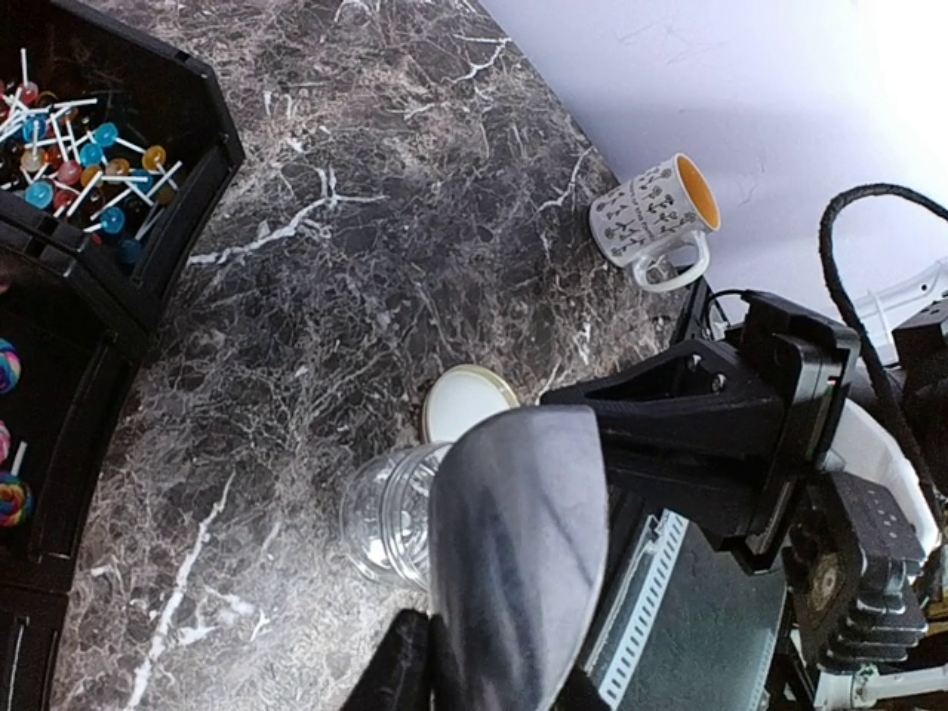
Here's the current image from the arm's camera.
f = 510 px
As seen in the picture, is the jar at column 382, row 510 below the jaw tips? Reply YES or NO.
NO
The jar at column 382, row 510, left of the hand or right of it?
Left
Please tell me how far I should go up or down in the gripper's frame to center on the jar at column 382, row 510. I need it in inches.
3.6 in down
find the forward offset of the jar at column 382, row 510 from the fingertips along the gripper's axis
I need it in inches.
Roughly 5.6 in
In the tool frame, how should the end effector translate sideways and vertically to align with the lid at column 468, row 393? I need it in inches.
0.1 in right and 3.0 in down
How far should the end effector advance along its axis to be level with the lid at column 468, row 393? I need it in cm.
Roughly 24.6 cm
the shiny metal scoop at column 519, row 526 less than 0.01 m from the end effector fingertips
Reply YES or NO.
NO
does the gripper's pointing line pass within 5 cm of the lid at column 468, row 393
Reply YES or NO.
NO
